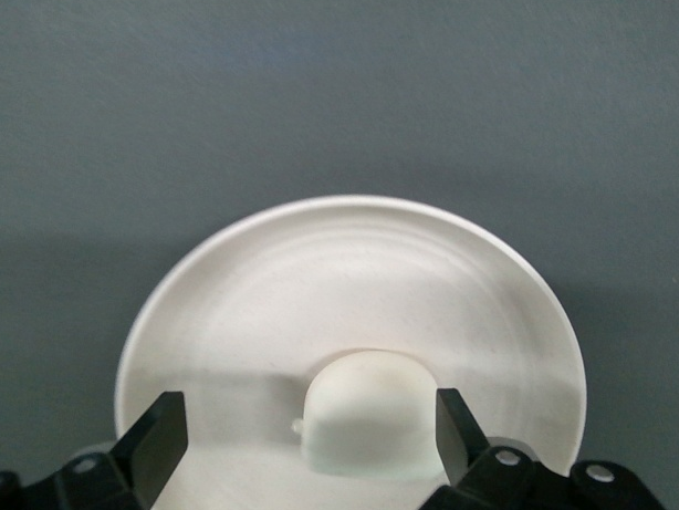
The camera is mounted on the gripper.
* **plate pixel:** [314, 273]
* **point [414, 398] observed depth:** 7.2 inches
